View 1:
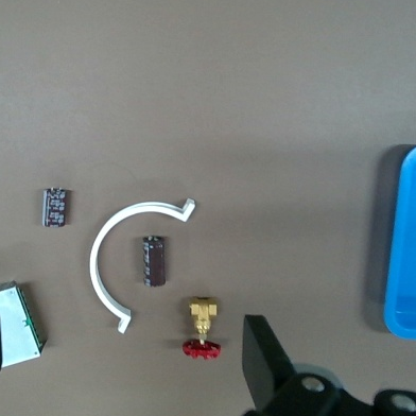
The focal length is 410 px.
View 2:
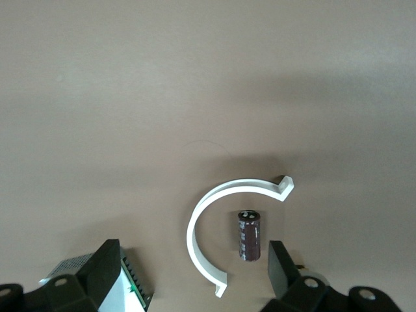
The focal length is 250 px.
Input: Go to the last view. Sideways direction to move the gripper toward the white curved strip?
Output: right
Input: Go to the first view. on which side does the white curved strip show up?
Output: left
